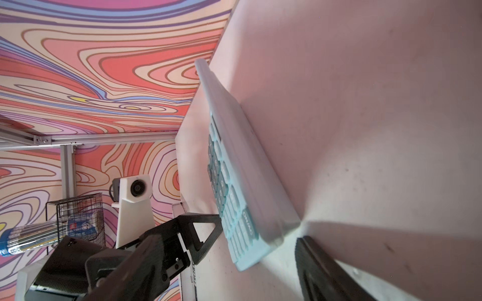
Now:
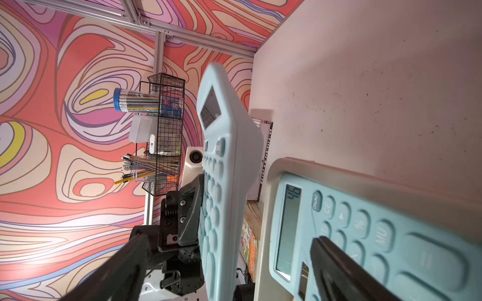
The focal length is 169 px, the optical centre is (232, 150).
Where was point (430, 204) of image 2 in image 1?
moved
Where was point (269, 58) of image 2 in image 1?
[182, 149]
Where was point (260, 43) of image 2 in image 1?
[178, 127]
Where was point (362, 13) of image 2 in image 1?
[208, 159]
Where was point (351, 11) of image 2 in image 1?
[204, 151]
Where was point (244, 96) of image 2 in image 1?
[176, 176]
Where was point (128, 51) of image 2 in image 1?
[29, 172]
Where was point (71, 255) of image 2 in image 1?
out of view
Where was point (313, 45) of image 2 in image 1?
[196, 163]
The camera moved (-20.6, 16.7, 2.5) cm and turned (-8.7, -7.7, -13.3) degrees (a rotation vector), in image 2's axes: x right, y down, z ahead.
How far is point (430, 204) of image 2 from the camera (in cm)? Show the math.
Match in image 1: it moved, so can't triangulate
Estimated depth ≈ 8.1 cm
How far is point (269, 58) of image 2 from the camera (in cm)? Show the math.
Match in image 1: (182, 149)
Lens distortion: small, but non-square pixels can throw off triangulation
Estimated depth ≈ 56.9 cm
